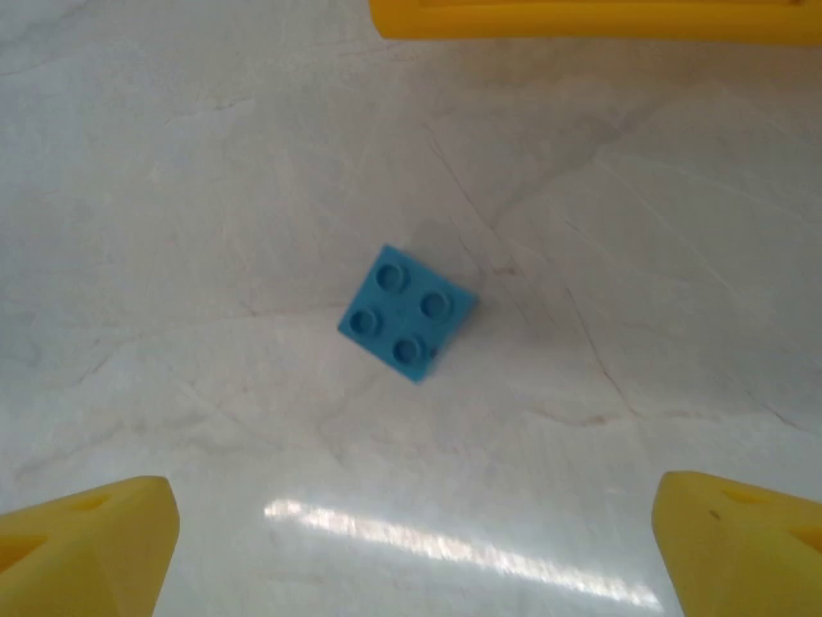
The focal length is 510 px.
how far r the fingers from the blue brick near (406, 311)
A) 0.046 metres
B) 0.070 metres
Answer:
B)
